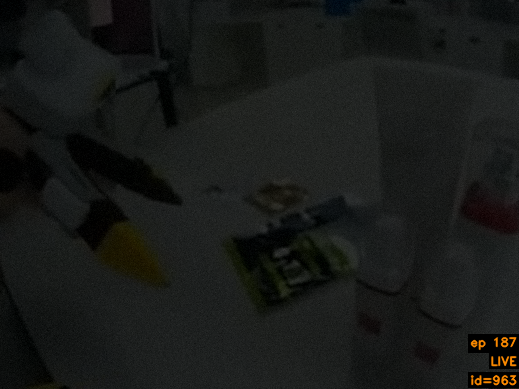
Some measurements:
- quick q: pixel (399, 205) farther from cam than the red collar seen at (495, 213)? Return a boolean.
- true
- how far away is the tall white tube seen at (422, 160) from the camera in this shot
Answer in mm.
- I'd estimate 201mm.
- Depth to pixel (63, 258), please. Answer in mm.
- I'd estimate 411mm.
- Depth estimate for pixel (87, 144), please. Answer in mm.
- I'd estimate 284mm.
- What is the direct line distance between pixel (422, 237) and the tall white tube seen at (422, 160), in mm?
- Around 50mm, point to point.
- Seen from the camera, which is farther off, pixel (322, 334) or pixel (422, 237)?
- Probably pixel (322, 334).
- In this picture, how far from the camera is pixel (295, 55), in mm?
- 2828mm from the camera.
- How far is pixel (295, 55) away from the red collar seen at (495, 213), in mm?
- Looks like 2884mm.
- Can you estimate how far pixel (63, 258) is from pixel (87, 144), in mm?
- Best guess: 199mm.
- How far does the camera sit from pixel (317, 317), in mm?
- 289mm from the camera.
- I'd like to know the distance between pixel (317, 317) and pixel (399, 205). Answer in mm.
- I get 121mm.
